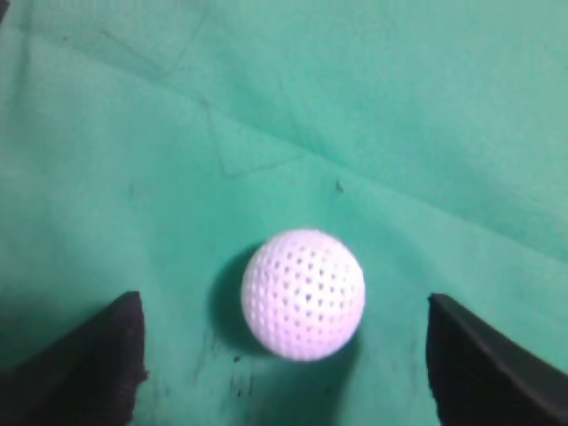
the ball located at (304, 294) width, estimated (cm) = 4
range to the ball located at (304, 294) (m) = 0.14
